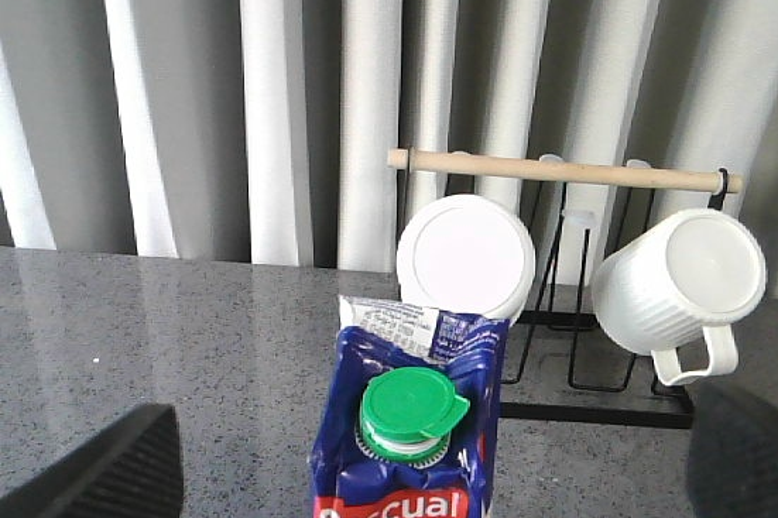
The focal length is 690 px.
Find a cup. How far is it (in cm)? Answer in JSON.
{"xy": [688, 278], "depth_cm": 42.2}
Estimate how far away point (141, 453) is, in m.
0.09
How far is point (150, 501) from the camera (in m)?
0.09
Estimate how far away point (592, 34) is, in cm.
55.3
